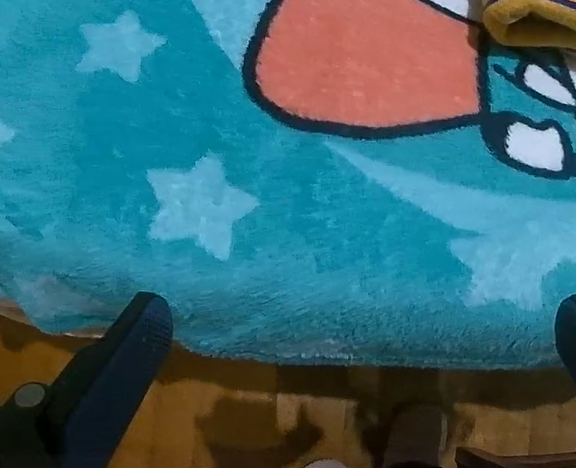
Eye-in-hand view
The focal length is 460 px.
### What's the depth of pixel (234, 355) in this frame?
Its depth is about 0.250 m.

### What depth would a depth sensor at the camera report for pixel (11, 176)?
That's 0.221 m.

### From this vantage point, how far off is pixel (494, 214)?
It's about 0.214 m away.

### Not the pixel distance, the real one: how far is pixel (11, 176) from pixel (494, 214)?
Just about 0.262 m.

